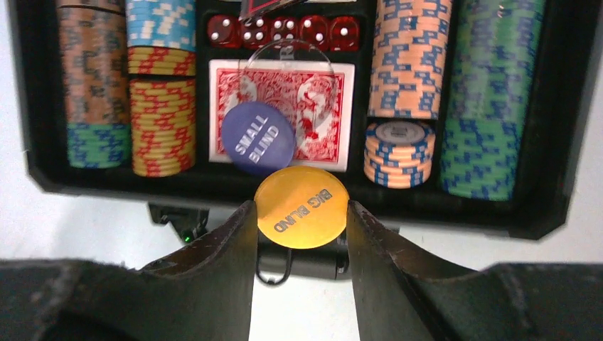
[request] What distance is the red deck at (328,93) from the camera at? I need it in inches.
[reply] 7.1in
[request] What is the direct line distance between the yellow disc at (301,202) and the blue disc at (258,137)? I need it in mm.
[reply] 58mm
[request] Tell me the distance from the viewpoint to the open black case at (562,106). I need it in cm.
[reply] 15.4cm
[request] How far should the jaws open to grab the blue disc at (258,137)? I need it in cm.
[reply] 4.6cm
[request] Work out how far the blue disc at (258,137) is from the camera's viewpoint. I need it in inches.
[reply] 7.2in
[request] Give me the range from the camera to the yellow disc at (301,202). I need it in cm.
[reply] 14.4cm
